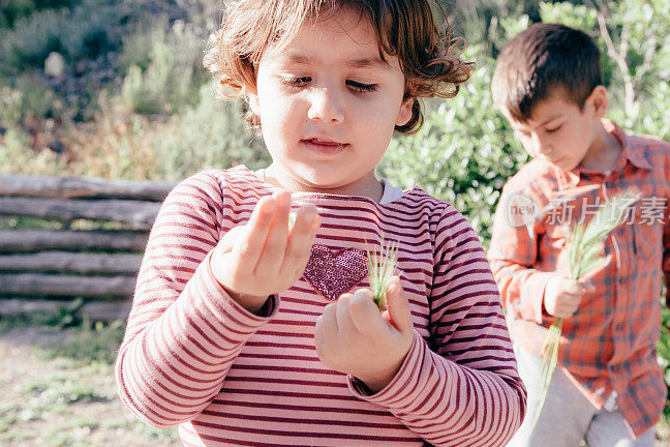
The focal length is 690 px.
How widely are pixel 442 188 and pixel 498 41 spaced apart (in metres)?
5.87

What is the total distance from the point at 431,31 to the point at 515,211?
1188 mm

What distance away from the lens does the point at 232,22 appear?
4.61 feet

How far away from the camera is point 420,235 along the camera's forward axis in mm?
1311

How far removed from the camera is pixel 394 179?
389 cm

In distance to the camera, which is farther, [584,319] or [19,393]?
[19,393]

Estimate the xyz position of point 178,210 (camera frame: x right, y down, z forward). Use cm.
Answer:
(-27, -2, 119)

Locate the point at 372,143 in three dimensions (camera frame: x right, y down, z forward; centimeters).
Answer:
(7, -14, 121)

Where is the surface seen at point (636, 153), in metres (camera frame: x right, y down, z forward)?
(1.06, -0.25, 2.42)

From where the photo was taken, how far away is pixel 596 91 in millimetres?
2445

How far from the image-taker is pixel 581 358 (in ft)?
7.59

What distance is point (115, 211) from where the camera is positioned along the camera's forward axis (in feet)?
19.4

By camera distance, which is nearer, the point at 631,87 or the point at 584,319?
the point at 584,319

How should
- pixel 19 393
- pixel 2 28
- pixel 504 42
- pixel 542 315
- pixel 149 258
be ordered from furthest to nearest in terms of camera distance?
pixel 2 28 → pixel 504 42 → pixel 19 393 → pixel 542 315 → pixel 149 258

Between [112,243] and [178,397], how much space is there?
17.2ft

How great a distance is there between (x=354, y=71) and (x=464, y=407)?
0.58m

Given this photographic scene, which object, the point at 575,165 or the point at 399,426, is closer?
the point at 399,426

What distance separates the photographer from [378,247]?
123 centimetres

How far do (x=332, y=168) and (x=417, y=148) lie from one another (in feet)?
8.16

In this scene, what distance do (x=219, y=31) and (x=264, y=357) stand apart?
2.57 feet

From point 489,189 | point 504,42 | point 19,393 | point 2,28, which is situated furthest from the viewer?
point 2,28

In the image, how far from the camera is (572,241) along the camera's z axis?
2149 mm

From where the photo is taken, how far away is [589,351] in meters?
2.30
